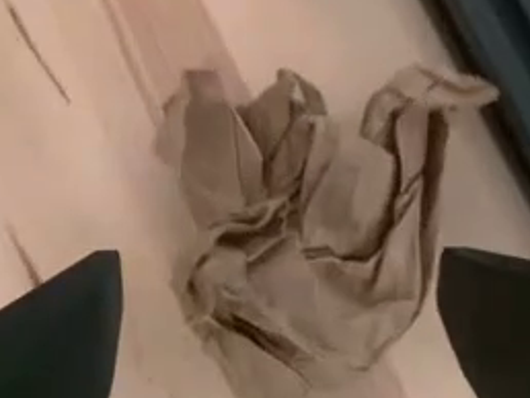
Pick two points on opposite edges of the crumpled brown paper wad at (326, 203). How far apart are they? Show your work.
Actual size ≈ 7.5 cm
Edges: (325, 99), (330, 388)
Apparent size = √((330 - 325)² + (388 - 99)²) = 289 px
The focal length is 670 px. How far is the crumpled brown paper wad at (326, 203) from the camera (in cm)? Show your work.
Depth = focal length × actual size / apparent size = 670 × 7.5 / 289 = 17.4 cm
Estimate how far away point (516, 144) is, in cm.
17.6
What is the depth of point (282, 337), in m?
0.168
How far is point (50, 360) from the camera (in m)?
0.069
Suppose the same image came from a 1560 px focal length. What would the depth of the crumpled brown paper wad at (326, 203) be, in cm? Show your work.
Depth = focal length × actual size / apparent size = 1560 × 7.5 / 289 = 40.5 cm
